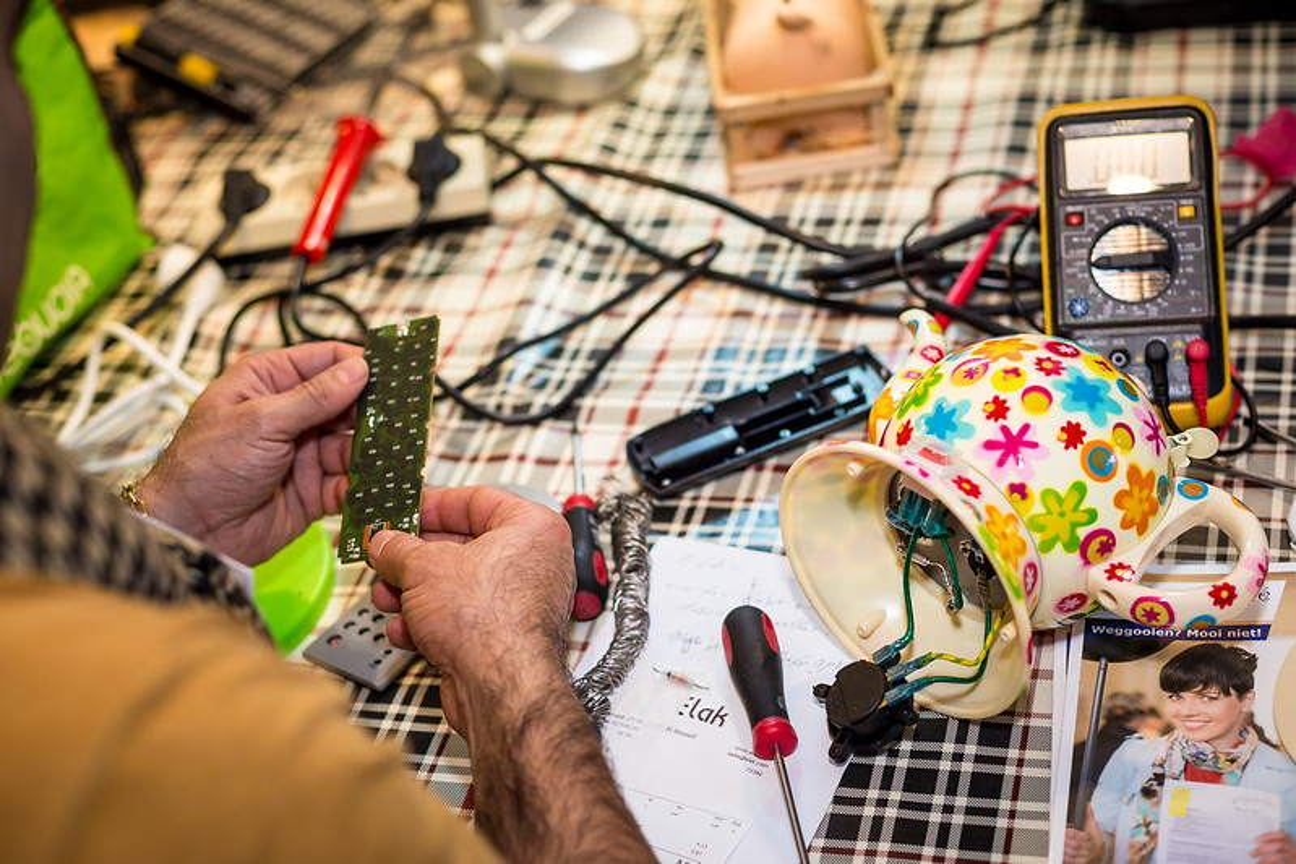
Input: Guess the length of the small black plastic part seen at [756, 423]. (Unit: cm) Number only.
Output: 14.1
Input: the small black plastic part seen at [756, 423], width
(Unit: cm) Number only.
Output: 3.5
Input: Looking at the picture, what's the actual width of the floral teapot seen at [1003, 511] (cm)? Number only.
Output: 18.9
Input: In this picture, how far from the camera is the handwritten paper seen at [709, 717] (cm)? Number only.
Output: 81.9
